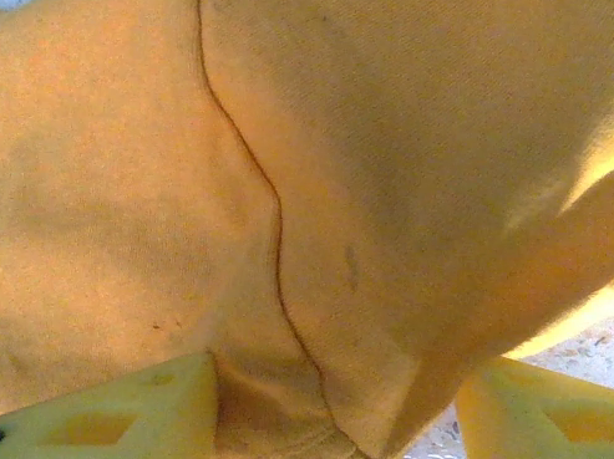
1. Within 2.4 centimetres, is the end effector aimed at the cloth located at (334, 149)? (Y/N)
N
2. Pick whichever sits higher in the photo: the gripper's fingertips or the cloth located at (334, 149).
the cloth located at (334, 149)
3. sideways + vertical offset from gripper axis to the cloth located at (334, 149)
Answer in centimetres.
left 0.1 centimetres; up 4.0 centimetres
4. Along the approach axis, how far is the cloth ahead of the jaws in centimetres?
approx. 1.7 centimetres
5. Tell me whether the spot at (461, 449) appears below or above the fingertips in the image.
below
